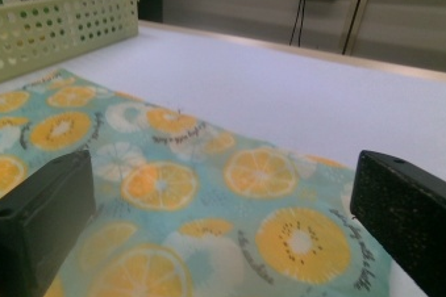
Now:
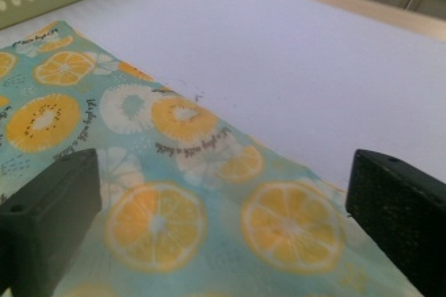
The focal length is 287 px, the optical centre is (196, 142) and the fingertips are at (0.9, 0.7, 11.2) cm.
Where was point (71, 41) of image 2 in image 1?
[73, 80]
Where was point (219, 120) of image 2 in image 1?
[198, 118]
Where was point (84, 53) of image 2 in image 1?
[86, 87]
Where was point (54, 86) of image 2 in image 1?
[66, 107]
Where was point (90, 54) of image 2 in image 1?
[90, 87]
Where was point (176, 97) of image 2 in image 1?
[164, 109]
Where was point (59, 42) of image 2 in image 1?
[64, 82]
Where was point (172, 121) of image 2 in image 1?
[163, 121]
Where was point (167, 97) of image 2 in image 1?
[157, 109]
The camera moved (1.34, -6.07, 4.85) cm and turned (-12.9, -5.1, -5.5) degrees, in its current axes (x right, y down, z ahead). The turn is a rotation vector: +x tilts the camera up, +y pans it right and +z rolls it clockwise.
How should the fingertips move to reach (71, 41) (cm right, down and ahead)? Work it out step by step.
Same point in image 1: (73, 80)
Lens distortion: small
Without the rotation = (73, 80) rotated by (12.9, 5.1, 5.5) degrees = (103, 0)
Disparity in y = 0 - 41 = -41 px
Pixels from centre = 0 - 142 = -142 px
Depth = (focal length · move down - pixels from centre · move ahead) / disparity = (287 · (-6.07) - (-142) · 4.85) / (-41) = (-1742.09 - (-688.7)) / (-41) = -1053.39 / (-41) = 25.7 cm
Right of the camera ≈ -11.3 cm
Down from the camera ≈ -9.1 cm
Offset = (right, down, depth) - fingertips = (-11.3, -9.1, 25.7) - (0.9, 0.7, 11.2) = (-12.2, -9.8, 14.5) cm
Is that point where the fingertips would close? no
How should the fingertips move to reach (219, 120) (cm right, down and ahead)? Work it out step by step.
Same point in image 1: (198, 118)
Lens distortion: small
Without the rotation = (198, 118) rotated by (12.9, 5.1, 5.5) degrees = (230, 52)
Disparity in y = 52 - 120 = -68 px
Pixels from centre = 52 - 142 = -90 px
Depth = (focal length · move down - pixels from centre · move ahead) / disparity = (287 · (-6.07) - (-90) · 4.85) / (-68) = (-1742.09 - (-436.5)) / (-68) = -1305.59 / (-68) = 19.2 cm
Right of the camera = (x - centre x) · depth / focal length = (219 - 196) · 19.2 / 287 = 1.5 cm
Down from the camera = (y - centre y) · depth / focal length = (120 - 142) · 19.2 / 287 = -1.5 cm
Offset = (right, down, depth) - fingertips = (1.5, -1.5, 19.2) - (0.9, 0.7, 11.2) = (0.6, -2.2, 8.0) cm
Is that point where the fingertips would close? no
